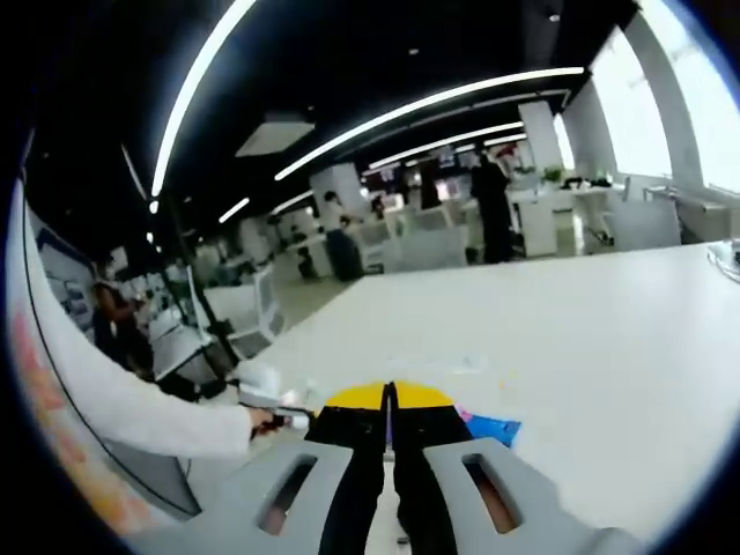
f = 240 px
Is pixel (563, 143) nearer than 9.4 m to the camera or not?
Yes

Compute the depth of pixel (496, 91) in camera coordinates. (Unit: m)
3.570 m

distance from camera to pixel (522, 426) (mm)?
288 mm

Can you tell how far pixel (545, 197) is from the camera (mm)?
2391 mm

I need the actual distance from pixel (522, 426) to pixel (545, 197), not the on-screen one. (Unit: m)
2.942 m

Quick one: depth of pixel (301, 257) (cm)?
474.6 cm

